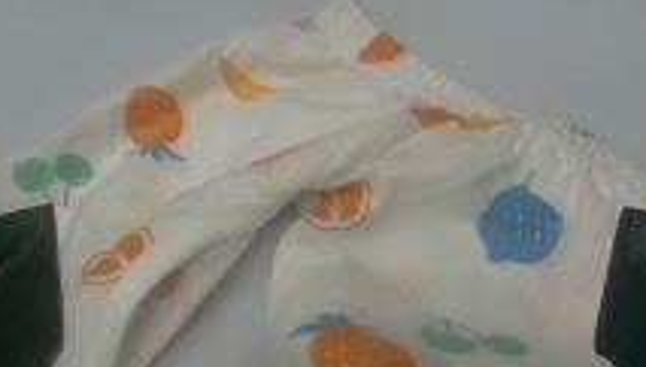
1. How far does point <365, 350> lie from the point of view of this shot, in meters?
approx. 0.174m
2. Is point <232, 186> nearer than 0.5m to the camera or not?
yes
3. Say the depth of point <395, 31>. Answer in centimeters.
approx. 30.6cm
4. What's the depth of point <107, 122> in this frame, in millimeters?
approx. 273mm
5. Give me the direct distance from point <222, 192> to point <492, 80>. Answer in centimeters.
approx. 12.5cm
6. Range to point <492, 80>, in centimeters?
approx. 28.0cm
